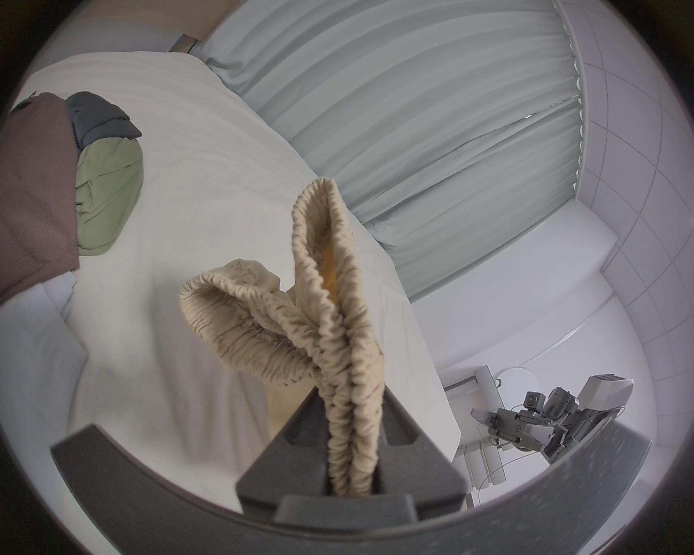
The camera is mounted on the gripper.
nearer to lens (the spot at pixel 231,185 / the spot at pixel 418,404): spot at pixel 231,185
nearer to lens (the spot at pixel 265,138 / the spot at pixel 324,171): spot at pixel 265,138
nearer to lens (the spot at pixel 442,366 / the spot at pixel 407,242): spot at pixel 407,242
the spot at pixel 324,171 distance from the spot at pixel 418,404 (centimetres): 122
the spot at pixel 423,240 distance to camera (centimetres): 153
